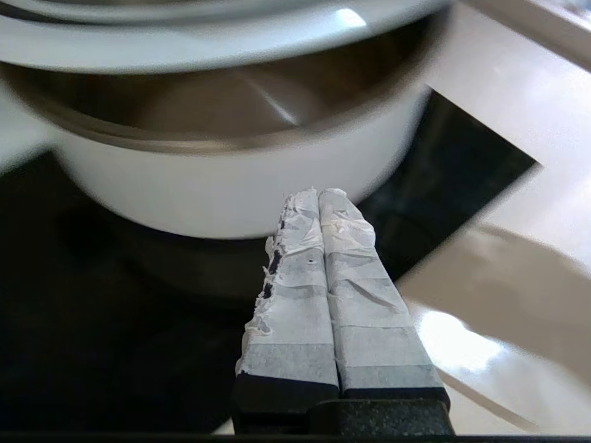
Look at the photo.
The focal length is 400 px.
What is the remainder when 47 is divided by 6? The remainder is 5, because 6 times 7 is 42.
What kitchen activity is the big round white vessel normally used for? Cooking
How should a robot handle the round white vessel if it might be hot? Grip it gently and keep it level
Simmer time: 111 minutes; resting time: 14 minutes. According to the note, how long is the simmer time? 111 minutes
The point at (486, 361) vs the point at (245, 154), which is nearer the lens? point at (245, 154)
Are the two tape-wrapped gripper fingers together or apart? Together
